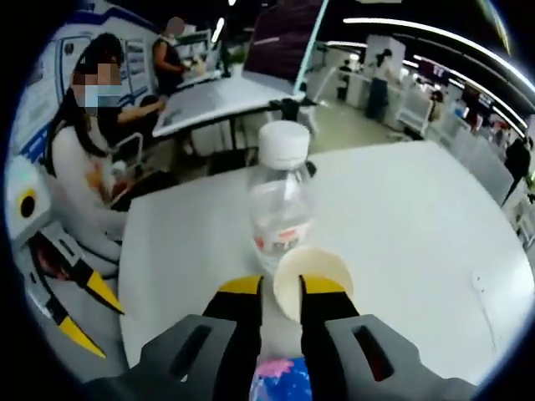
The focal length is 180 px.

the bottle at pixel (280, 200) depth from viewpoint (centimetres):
12.1
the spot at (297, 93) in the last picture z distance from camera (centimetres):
26.2
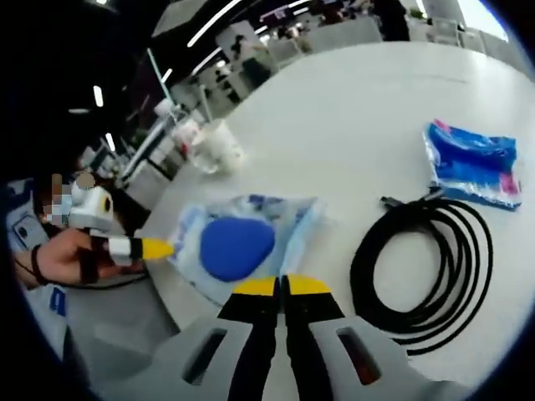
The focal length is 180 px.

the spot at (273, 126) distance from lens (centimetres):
33.5
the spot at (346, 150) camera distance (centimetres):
19.7
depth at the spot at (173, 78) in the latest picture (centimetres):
317.7
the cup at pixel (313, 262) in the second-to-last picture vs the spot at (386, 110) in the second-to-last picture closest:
cup at pixel (313, 262) in the second-to-last picture
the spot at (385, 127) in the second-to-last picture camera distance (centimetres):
264.4
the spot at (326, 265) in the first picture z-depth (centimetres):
14.1
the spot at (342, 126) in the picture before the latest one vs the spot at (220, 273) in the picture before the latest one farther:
spot at (342, 126) in the picture before the latest one
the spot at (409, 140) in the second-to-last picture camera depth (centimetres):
203.6
